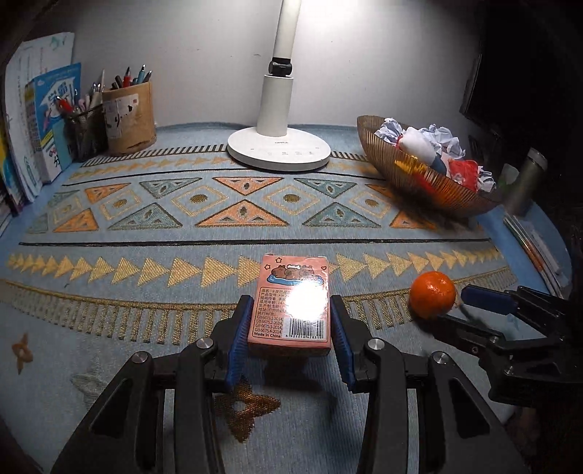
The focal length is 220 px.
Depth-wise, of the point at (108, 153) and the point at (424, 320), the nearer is the point at (424, 320).
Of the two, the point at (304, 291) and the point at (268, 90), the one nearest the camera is the point at (304, 291).
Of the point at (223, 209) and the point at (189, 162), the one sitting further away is the point at (189, 162).
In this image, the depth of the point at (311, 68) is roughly thirty-one centimetres.
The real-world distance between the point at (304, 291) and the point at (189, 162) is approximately twenty-six centimetres.
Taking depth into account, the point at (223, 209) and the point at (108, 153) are thirty-one centimetres apart.
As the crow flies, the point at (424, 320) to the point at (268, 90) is thirty-four centimetres.
